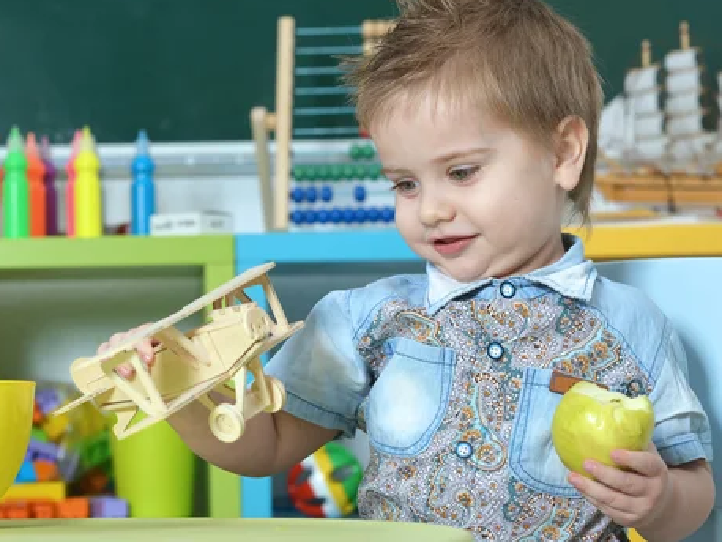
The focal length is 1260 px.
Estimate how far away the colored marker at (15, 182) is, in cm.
219.5
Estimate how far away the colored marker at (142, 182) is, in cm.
223.4
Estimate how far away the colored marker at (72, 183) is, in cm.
226.6
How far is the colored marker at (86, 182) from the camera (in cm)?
220.3
